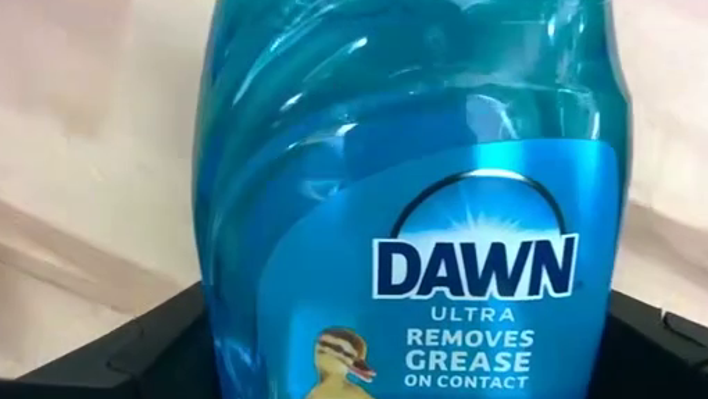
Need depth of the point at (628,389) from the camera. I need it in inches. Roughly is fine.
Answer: approx. 3in
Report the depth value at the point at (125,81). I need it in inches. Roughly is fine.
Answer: approx. 5in
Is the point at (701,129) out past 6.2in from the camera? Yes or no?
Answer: no
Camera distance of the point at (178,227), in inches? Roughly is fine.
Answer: approx. 5in
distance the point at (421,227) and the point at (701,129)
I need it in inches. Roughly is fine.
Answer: approx. 4in
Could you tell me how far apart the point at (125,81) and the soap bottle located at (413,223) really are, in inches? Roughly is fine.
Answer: approx. 4in
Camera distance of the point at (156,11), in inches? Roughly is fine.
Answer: approx. 5in
